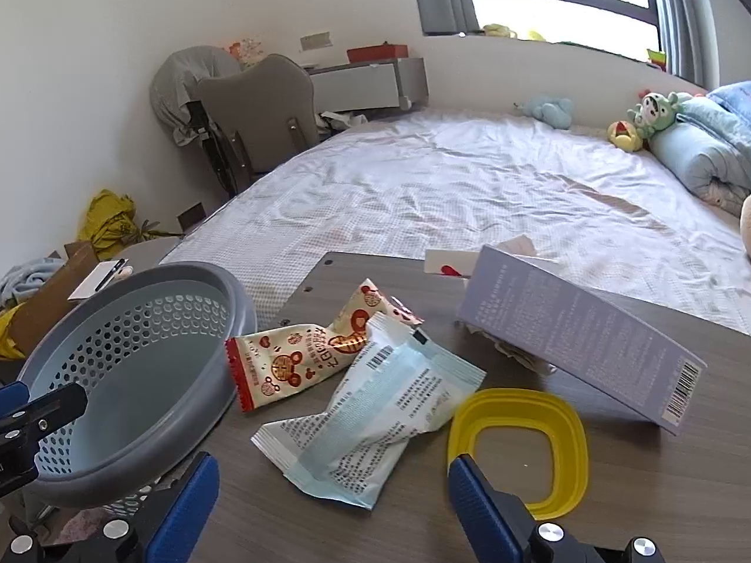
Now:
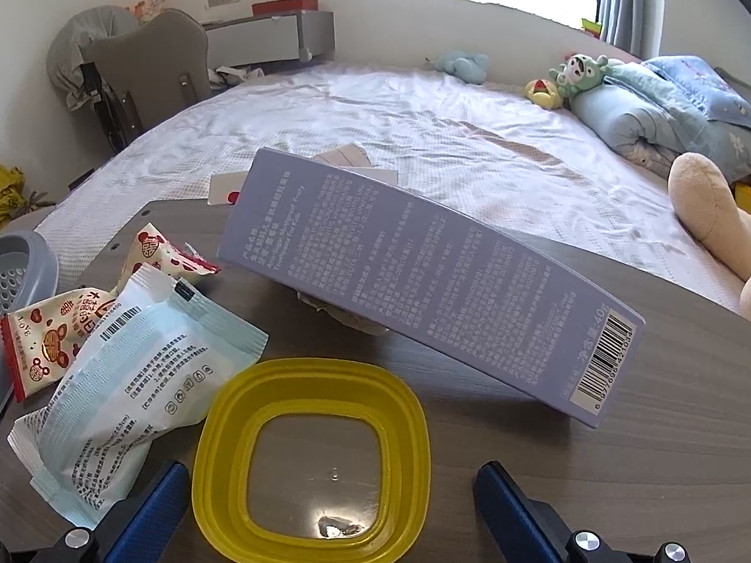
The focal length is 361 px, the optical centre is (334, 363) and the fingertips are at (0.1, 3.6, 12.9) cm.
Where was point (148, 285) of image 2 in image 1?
[385, 330]
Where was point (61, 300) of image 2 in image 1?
[288, 332]
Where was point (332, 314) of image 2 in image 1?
[518, 359]
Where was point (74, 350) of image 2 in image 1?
[308, 373]
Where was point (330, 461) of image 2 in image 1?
[521, 457]
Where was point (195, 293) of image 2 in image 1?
[427, 339]
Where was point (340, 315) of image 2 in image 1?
[524, 360]
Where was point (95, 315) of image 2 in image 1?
[331, 347]
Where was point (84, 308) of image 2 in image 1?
[316, 340]
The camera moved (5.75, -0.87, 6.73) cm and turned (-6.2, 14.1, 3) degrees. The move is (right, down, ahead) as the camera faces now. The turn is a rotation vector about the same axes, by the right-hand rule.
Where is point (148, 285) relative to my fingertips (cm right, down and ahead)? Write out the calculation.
In image 1: (385, 330)
Lens distortion: too large to triangulate
Depth ≈ 13.8 cm
Right of the camera ≈ -8.0 cm
Down from the camera ≈ -3.3 cm
Offset = (right, down, depth) − fingertips = (-8.0, -3.3, 13.8) − (0.1, 3.6, 12.9) = (-8.1, -6.9, 0.9) cm
Between the fingers? no
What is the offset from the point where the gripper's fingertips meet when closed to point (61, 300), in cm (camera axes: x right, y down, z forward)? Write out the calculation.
In image 1: (288, 332)
Lens distortion: too large to triangulate
Depth ≈ 15.0 cm
Right of the camera ≈ -14.6 cm
Down from the camera ≈ -3.3 cm
Offset = (right, down, depth) − fingertips = (-14.6, -3.3, 15.0) − (0.1, 3.6, 12.9) = (-14.7, -6.9, 2.1) cm
Between the fingers? no
